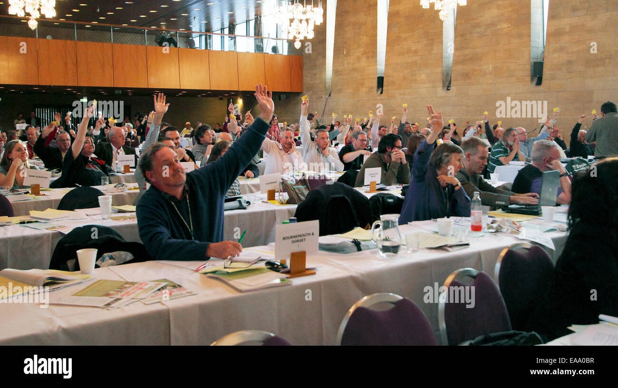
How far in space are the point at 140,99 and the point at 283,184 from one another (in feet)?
60.4

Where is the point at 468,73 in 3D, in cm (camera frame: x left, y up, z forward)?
(-436, 327, 1362)

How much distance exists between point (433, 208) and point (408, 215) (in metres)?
0.23

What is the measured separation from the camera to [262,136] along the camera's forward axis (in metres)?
3.03

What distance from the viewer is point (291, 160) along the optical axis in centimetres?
687

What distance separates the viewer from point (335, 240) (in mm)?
2906

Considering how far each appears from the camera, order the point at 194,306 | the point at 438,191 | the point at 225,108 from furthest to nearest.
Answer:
the point at 225,108 → the point at 438,191 → the point at 194,306

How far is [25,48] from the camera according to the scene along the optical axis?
579 inches

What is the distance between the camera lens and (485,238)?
3.01 meters

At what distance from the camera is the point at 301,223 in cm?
234

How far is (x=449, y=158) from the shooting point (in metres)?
3.71

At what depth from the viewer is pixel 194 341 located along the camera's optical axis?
1.89m

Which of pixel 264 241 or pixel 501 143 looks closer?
pixel 264 241

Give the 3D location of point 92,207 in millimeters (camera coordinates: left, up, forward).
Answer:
(1869, -117, 4309)

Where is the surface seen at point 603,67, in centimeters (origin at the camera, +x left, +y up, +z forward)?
(-639, 274, 1085)

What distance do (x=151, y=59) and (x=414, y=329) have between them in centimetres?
1710

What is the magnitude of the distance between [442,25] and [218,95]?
1053 cm

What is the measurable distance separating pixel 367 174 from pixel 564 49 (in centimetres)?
855

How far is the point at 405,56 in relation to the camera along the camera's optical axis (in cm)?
1542

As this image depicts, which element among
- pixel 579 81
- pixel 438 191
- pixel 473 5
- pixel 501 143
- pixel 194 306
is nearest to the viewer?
pixel 194 306

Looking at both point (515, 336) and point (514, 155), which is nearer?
point (515, 336)

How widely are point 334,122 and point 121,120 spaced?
8832mm

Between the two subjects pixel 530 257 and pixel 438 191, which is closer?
pixel 530 257
